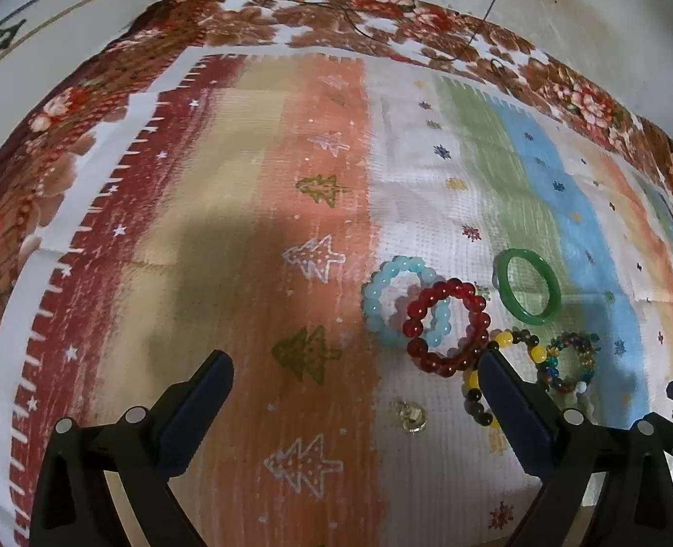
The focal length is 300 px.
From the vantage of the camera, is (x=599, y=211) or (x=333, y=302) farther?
(x=599, y=211)

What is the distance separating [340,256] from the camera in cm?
21.4

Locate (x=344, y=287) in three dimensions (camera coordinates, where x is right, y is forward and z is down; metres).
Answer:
(0.006, 0.203, 0.010)

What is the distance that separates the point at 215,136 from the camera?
10.46 inches

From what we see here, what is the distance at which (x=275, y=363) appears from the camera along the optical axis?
0.172m

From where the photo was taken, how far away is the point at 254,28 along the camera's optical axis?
0.433 meters

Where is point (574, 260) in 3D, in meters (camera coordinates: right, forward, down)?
(0.263, 0.257, -0.014)

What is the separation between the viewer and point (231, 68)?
1.147 feet

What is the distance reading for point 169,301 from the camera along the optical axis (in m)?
0.180

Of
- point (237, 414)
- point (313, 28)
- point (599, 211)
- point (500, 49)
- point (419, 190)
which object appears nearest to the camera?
point (237, 414)

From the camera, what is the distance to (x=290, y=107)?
30.0 centimetres

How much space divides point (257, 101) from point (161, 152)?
124mm

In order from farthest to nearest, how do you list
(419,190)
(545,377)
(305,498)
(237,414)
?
(419,190) > (545,377) > (237,414) > (305,498)

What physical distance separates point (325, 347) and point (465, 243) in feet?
0.489

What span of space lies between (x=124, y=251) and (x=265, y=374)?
146 millimetres

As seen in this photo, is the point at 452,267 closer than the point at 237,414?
No

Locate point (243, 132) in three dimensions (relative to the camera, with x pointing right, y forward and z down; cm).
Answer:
(-9.6, 27.1, -14.2)

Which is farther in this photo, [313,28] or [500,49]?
[500,49]

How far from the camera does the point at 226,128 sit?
0.273 meters

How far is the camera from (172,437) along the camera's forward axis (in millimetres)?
64

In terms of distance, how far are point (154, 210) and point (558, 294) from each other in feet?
1.211

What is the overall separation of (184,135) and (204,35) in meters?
0.352
